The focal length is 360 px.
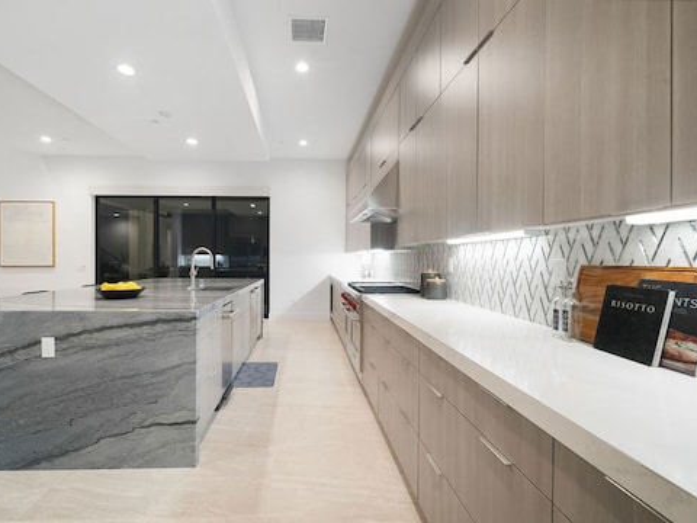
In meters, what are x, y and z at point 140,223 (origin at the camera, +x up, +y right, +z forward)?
(0.72, -3.89, 6.35)

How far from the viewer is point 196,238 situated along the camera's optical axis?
21.3ft

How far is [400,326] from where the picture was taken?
78.2 inches

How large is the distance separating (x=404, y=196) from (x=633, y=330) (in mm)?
2014

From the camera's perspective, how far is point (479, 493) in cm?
113

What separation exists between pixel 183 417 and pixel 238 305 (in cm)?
162

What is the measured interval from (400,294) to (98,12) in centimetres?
305

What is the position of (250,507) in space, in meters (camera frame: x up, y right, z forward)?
(-1.22, -0.49, 1.75)

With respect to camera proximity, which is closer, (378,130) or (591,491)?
(591,491)

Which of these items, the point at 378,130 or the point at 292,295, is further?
the point at 292,295

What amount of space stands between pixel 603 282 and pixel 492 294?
0.83 metres

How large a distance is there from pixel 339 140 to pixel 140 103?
2.91 m

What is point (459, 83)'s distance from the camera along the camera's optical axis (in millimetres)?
1943

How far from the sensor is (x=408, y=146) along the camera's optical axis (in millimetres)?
2884

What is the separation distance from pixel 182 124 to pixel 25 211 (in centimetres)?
398

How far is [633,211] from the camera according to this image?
1.00m

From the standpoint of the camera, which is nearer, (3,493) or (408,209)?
(3,493)

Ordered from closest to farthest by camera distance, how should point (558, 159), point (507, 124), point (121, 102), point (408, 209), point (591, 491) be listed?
point (591, 491)
point (558, 159)
point (507, 124)
point (408, 209)
point (121, 102)

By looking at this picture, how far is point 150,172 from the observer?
6.23 metres

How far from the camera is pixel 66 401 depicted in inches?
76.1

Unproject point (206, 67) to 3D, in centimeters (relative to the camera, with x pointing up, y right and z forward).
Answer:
(170, -125, 306)

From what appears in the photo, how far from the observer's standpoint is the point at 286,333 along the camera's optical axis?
5.62 metres

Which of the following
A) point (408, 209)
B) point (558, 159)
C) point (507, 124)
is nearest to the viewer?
point (558, 159)
